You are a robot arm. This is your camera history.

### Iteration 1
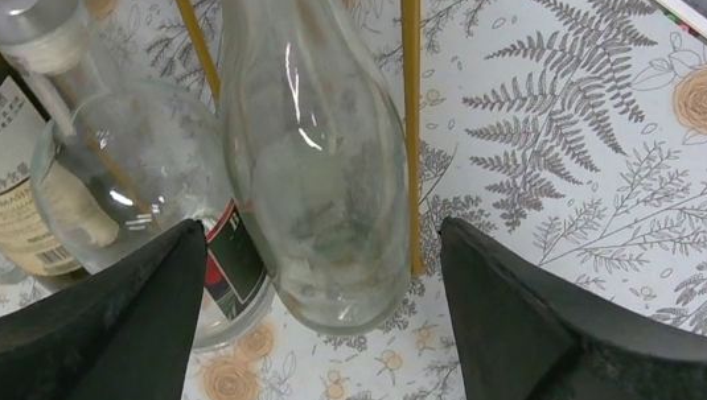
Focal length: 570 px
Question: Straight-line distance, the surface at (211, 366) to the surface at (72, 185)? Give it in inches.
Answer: 8.7 inches.

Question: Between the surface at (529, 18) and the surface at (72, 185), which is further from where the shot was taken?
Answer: The surface at (529, 18).


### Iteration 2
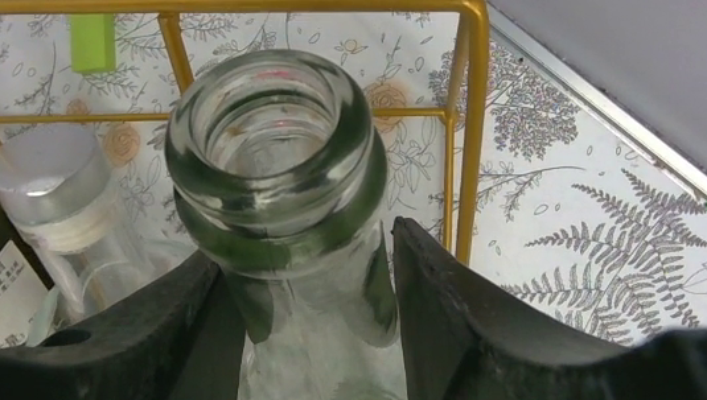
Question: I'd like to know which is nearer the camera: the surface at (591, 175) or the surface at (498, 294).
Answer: The surface at (498, 294).


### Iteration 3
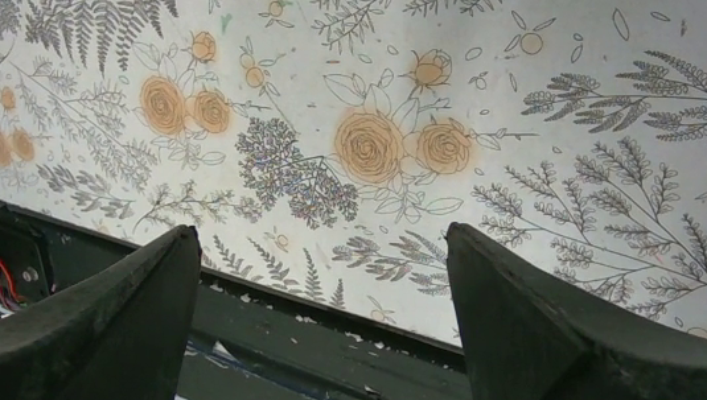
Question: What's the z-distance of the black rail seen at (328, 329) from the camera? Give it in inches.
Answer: 14.4 inches.

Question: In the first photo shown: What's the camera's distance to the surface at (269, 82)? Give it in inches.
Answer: 7.8 inches.

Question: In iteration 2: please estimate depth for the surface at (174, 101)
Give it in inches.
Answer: 14.4 inches.


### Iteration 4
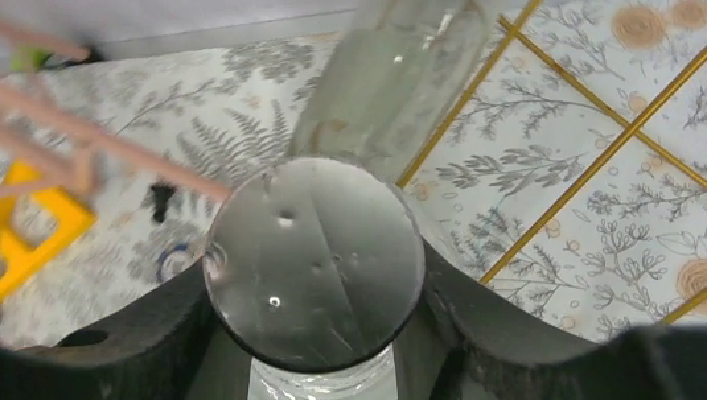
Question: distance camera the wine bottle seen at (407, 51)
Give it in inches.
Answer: 13.1 inches.

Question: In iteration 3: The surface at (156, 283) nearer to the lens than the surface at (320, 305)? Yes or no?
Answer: Yes.


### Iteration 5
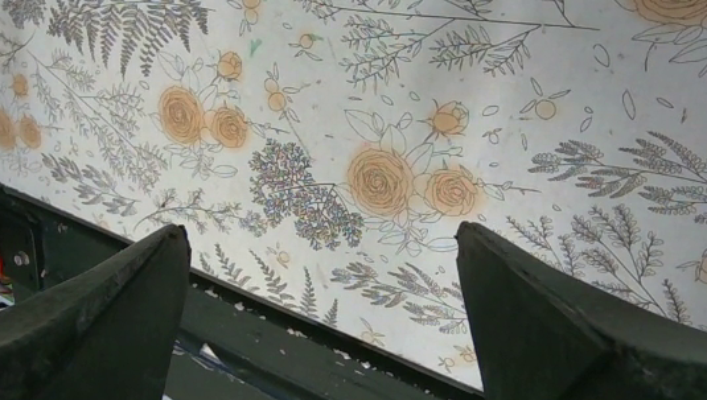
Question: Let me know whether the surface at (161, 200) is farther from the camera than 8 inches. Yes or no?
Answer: Yes.

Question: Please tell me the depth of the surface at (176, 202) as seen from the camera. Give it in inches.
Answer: 15.8 inches.

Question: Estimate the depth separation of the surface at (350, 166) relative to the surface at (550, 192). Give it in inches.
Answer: 1.8 inches.

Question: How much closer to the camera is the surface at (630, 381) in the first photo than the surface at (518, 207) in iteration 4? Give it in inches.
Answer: 14.8 inches.

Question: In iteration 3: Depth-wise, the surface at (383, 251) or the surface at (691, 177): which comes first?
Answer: The surface at (691, 177).

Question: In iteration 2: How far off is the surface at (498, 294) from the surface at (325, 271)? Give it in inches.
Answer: 1.3 inches.

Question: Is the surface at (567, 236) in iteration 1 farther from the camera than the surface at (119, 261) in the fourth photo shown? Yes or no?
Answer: No.

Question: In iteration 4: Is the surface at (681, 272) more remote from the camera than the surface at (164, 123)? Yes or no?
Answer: No.

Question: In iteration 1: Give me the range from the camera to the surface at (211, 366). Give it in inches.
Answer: 16.5 inches.

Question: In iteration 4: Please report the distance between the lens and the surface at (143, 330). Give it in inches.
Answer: 3.1 inches.

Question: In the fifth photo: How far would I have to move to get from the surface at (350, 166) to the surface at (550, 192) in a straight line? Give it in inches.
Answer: 4.3 inches.

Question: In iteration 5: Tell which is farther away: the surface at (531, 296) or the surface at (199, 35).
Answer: The surface at (199, 35).

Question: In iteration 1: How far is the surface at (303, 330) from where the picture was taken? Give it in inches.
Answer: 15.9 inches.

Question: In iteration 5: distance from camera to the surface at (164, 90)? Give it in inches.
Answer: 14.7 inches.

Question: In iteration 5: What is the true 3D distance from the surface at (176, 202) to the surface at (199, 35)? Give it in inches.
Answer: 4.8 inches.

